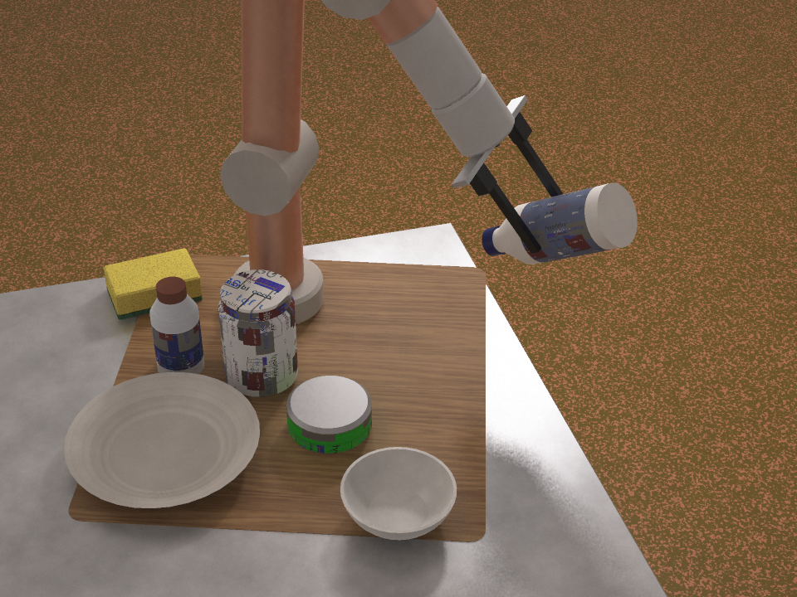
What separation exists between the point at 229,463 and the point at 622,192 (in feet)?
1.51

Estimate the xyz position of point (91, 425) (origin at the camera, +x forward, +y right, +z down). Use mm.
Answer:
(1191, -303, 126)

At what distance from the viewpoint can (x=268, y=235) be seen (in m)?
1.28

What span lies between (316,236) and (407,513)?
1.45m

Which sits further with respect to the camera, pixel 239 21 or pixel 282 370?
pixel 239 21

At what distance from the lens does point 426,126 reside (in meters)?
2.90

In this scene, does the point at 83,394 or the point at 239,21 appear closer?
the point at 83,394

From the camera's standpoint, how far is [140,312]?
135.2cm

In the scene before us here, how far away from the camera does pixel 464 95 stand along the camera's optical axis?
1.11 meters

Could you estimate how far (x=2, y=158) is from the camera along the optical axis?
9.029ft

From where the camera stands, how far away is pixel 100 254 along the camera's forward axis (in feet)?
8.08

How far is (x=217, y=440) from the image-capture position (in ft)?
3.92

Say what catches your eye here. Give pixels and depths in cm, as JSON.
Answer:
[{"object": "jar", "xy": [258, 332], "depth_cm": 119.1}, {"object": "plate", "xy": [162, 439], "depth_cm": 119.4}]

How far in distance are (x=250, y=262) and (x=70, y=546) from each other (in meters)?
0.38

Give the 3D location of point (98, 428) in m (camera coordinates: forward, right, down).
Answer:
(1.194, -0.297, 0.129)

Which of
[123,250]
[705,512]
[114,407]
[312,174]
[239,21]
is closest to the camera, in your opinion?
[114,407]

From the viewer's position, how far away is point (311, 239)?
2.52 meters

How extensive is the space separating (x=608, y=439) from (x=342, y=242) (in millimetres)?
790
